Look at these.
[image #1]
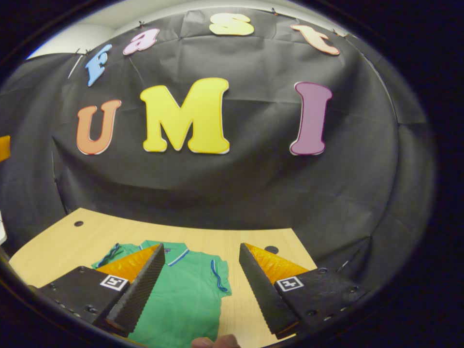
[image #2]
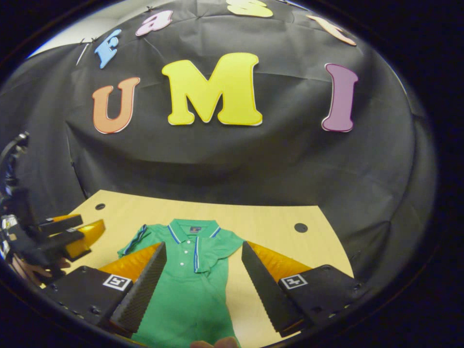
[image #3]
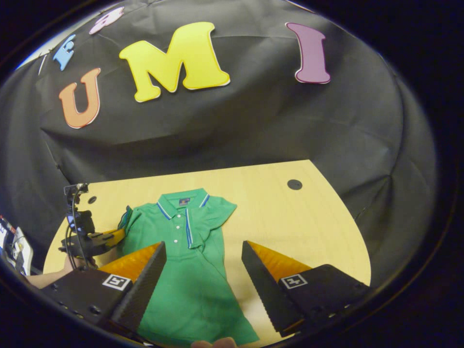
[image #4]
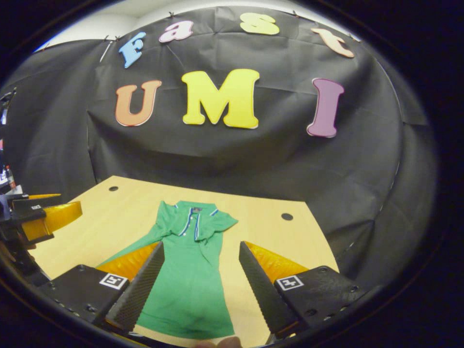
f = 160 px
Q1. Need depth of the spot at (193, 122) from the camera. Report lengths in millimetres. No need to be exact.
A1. Roughly 661mm from the viewpoint.

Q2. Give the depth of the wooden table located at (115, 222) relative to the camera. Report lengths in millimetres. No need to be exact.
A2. It's 409mm away.

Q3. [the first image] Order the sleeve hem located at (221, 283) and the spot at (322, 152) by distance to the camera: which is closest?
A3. The sleeve hem located at (221, 283) is nearer.

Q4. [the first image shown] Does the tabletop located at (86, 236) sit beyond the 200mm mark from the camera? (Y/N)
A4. Y

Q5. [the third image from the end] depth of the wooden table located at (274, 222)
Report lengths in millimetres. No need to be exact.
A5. Roughly 531mm.

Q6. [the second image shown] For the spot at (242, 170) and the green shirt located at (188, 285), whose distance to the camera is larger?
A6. The spot at (242, 170) is further away.

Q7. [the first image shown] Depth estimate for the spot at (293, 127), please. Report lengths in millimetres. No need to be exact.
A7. Roughly 491mm.

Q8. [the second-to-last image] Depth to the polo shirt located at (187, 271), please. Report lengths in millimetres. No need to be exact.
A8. 282mm, roughly.

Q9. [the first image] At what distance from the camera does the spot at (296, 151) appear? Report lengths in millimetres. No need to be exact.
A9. Estimated at 520mm.

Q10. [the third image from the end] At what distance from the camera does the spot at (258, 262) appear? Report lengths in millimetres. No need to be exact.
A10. 103mm, roughly.

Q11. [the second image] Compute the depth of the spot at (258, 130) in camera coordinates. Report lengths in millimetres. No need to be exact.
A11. It's about 506mm away.

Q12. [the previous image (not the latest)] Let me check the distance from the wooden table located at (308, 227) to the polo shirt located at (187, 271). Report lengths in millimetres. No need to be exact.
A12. Close to 343mm.

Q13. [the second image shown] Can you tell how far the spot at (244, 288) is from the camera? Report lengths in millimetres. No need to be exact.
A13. Close to 286mm.

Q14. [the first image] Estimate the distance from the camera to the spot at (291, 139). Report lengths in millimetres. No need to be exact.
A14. 506mm.

